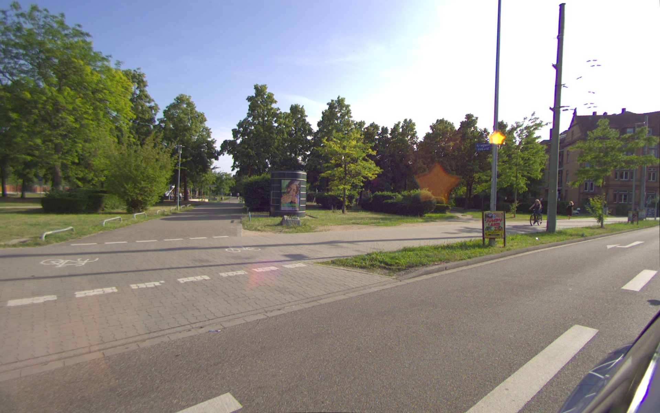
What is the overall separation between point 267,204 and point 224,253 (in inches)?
687

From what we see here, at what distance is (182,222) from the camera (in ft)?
50.2

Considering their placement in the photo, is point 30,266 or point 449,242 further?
point 449,242

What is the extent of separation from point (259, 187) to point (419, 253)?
57.7ft

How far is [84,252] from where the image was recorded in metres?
7.37

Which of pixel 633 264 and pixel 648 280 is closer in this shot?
pixel 648 280

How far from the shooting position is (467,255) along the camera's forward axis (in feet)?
28.9

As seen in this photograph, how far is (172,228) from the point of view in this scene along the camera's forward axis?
12523 millimetres

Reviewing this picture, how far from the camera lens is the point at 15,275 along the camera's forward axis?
17.9 feet

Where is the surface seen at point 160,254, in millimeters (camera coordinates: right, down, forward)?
(-3615, 1093, 7456)

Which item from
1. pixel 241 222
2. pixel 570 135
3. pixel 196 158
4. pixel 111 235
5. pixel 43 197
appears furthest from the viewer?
pixel 570 135

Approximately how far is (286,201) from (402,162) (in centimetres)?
2809

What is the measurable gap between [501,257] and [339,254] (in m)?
4.48

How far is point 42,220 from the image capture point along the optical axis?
14.4 metres

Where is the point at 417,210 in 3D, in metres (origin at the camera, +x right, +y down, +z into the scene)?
(7.61, 0.60, 28.22)

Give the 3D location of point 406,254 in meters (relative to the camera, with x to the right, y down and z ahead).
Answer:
(2.09, 1.28, 8.84)

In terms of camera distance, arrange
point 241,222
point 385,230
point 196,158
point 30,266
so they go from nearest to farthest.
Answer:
point 30,266
point 385,230
point 241,222
point 196,158

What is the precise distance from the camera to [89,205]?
20681 millimetres

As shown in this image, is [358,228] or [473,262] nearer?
[473,262]

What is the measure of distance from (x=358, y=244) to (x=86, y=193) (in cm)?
1857

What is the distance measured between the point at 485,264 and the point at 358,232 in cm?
556

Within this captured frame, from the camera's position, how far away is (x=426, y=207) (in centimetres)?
2760

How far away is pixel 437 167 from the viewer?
46.7m
